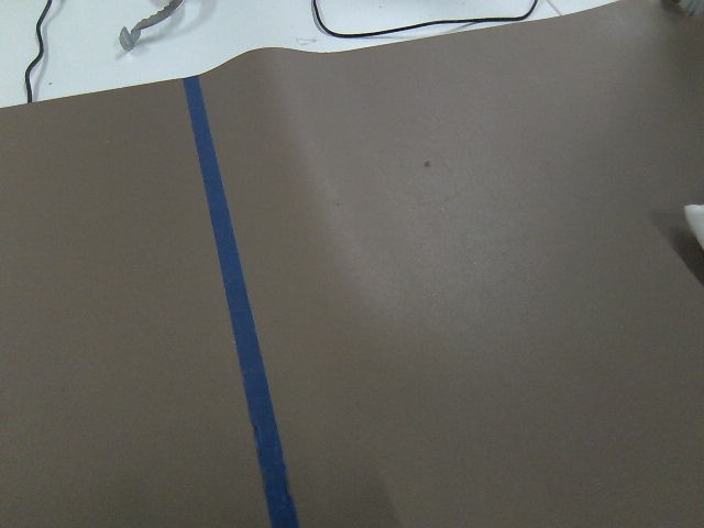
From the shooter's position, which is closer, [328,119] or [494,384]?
[494,384]

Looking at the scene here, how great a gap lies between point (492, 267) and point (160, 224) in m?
0.175

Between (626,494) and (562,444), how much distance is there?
1.14 inches

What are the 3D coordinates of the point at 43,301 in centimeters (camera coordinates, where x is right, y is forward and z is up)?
(-14.8, 24.5, -1.7)

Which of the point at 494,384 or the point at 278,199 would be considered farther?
the point at 278,199

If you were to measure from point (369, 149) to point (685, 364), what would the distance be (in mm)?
197

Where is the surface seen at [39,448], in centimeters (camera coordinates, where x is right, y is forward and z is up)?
(-12.8, 20.8, -7.4)

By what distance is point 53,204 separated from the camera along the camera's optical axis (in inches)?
10.91

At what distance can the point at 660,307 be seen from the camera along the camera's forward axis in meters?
0.251

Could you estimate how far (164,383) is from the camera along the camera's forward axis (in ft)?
0.736

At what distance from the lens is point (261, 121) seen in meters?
0.315

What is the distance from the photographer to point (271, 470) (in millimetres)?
206

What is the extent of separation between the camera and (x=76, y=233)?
0.875 feet

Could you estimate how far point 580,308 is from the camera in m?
0.250

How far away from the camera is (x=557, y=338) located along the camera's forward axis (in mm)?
241

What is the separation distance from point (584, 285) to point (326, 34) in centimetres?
41.3

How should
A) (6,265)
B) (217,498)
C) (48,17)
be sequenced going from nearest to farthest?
(217,498), (6,265), (48,17)

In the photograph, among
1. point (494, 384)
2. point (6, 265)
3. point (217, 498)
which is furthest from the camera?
point (6, 265)

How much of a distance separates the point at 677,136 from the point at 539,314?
0.554 feet

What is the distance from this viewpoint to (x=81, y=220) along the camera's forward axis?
0.889ft

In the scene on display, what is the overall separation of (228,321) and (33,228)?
12.1cm

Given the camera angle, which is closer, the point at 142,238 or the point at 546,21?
the point at 142,238

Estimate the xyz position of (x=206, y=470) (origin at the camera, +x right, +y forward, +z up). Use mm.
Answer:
(-59, 205, -82)
